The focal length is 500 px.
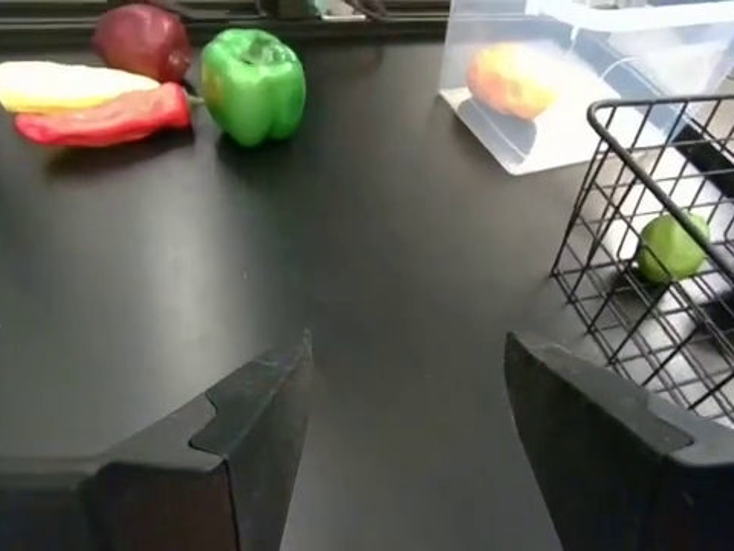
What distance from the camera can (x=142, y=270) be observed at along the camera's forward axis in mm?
330

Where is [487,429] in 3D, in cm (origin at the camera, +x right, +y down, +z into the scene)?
(6.9, 8.8, 28.8)

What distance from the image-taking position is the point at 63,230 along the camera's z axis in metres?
0.34

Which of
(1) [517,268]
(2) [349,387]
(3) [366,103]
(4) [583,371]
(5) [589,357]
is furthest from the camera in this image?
(3) [366,103]

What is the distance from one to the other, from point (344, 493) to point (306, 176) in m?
0.25

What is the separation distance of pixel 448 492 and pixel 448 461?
0.02 m

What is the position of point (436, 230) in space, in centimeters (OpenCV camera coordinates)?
(5.3, -3.5, 38.6)

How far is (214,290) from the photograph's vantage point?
0.33 metres

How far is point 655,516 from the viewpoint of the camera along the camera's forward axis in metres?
0.06

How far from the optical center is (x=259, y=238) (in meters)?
0.36

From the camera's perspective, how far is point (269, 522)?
0.08 meters

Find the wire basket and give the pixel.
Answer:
(714,291)

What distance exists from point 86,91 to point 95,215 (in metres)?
0.11

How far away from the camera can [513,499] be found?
0.868 ft

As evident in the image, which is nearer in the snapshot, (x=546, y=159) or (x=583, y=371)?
(x=583, y=371)

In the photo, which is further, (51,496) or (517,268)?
(517,268)

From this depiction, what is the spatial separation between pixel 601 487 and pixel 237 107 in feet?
1.21

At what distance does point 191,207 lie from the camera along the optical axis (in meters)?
0.37
